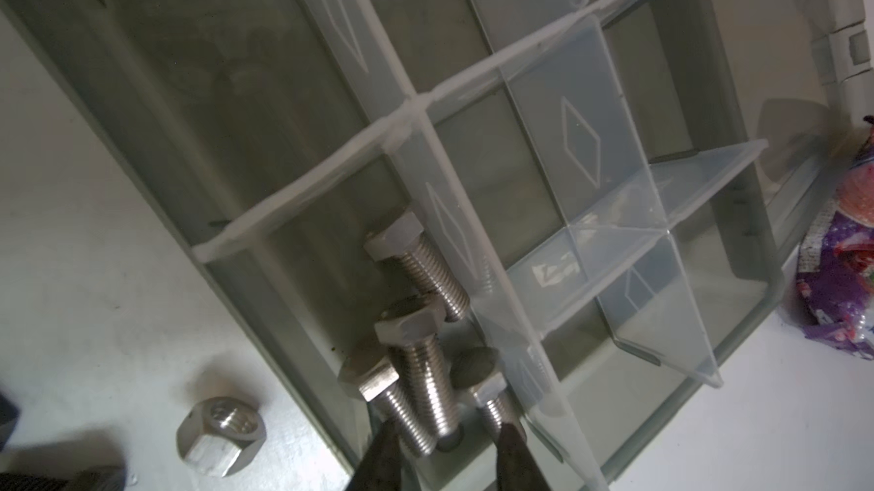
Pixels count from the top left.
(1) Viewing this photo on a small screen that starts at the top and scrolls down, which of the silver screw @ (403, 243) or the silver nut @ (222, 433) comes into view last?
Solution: The silver nut
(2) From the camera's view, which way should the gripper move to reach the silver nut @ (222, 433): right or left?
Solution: Left
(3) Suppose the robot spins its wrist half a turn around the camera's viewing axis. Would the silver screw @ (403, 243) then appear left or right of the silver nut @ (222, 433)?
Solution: Left
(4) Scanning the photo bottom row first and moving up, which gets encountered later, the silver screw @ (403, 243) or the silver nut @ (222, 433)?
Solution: The silver screw
